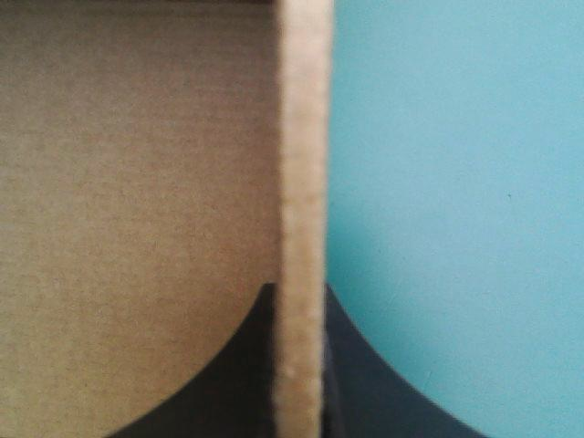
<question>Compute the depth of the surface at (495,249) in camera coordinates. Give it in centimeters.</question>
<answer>29.5 cm</answer>
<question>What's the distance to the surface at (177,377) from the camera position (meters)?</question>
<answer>0.165 m</answer>
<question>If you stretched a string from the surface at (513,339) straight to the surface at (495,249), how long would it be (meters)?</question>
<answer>0.056 m</answer>
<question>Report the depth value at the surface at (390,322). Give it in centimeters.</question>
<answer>29.6 cm</answer>
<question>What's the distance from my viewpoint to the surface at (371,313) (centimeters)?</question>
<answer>29.9 cm</answer>
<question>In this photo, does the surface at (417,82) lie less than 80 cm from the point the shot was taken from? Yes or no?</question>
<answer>Yes</answer>
